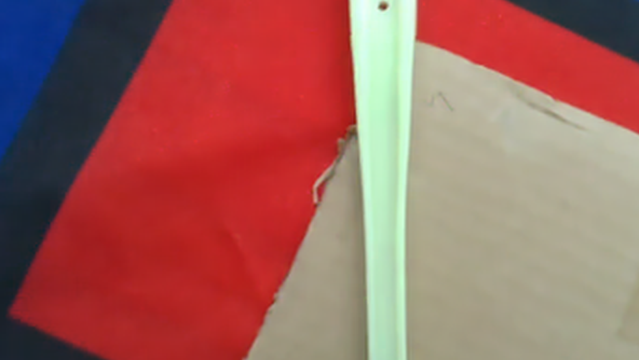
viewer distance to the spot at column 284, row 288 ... 28.5 cm
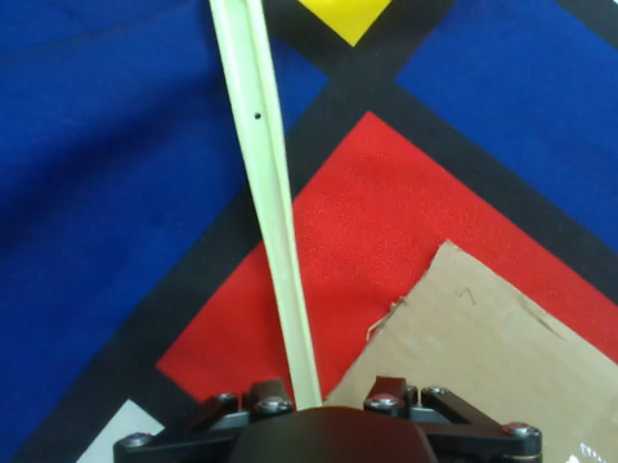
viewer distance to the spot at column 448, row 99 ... 29.8 cm
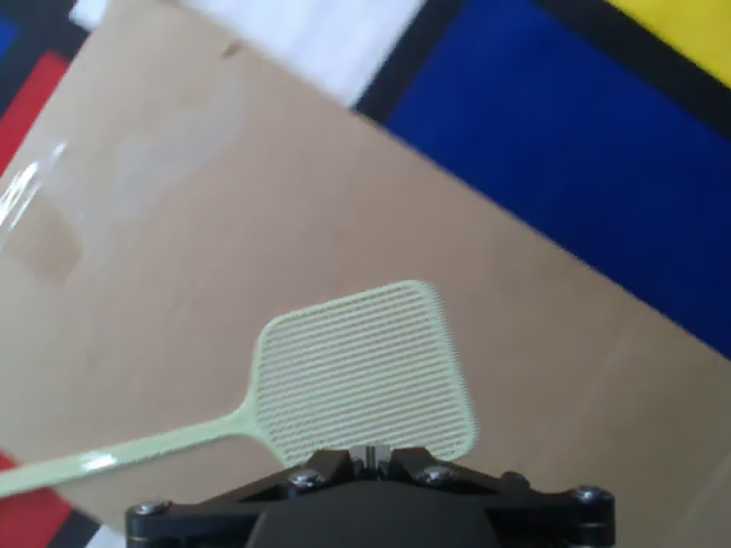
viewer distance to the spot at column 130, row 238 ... 41.0 cm
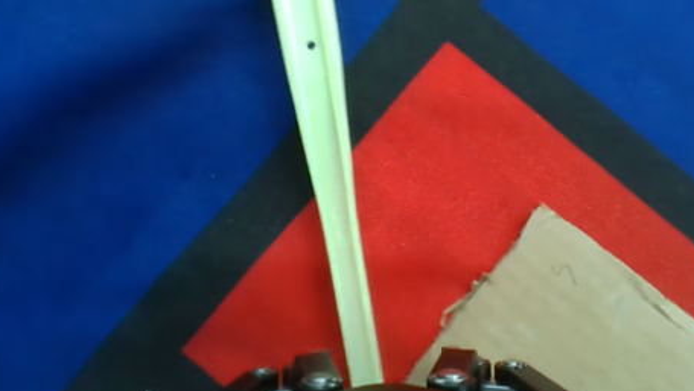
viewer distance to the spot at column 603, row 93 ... 27.7 cm
